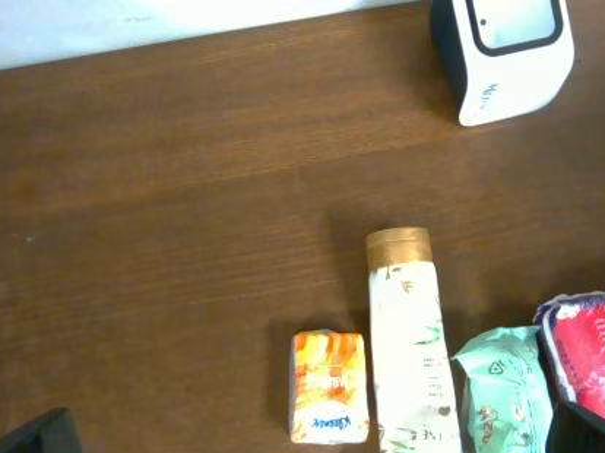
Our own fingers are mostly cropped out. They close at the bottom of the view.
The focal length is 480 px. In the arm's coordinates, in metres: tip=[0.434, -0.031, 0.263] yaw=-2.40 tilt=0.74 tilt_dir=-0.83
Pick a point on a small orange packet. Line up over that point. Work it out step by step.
Small orange packet: at (330, 418)
Spot straight below the gripper: (315, 413)
Error right in the picture ≈ 0.011 m
Error up in the picture ≈ -0.003 m
Picture right, in the arm's axes = (cos(yaw), sin(yaw)) = (cos(-2.40), sin(-2.40)) = (-0.737, -0.675)
Picture up, in the arm's axes = (-sin(yaw), cos(yaw)) = (0.675, -0.737)
Move = error right · picture right + error up · picture up = 0.011 · (-0.737, -0.675) + (-0.003) · (0.675, -0.737) = (-0.010, -0.005) m
New position = tip + move = (0.434, -0.031) + (-0.010, -0.005) = (0.424, -0.036) m
Distance to move = √((-0.010)² + (-0.005)²) = 0.011 m
Lined up to begin with (within 0.02 m)? 0.011 < 0.02, so yes
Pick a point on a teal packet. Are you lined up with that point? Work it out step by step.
Teal packet: at (506, 414)
Spot straight below the gripper: (315, 413)
Error right in the picture ≈ 0.127 m
Error up in the picture ≈ 0.000 m
Picture right, in the arm's axes = (cos(yaw), sin(yaw)) = (cos(-2.40), sin(-2.40)) = (-0.737, -0.675)
Picture up, in the arm's axes = (-sin(yaw), cos(yaw)) = (0.675, -0.737)
Move = error right · picture right + error up · picture up = 0.127 · (-0.737, -0.675) + 0.000 · (0.675, -0.737) = (-0.094, -0.086) m
New position = tip + move = (0.434, -0.031) + (-0.094, -0.086) = (0.340, -0.117) m
Distance to move = √((-0.094)² + (-0.086)²) = 0.127 m
Lined up (within 0.02 m)? 0.127 ≥ 0.02, so no
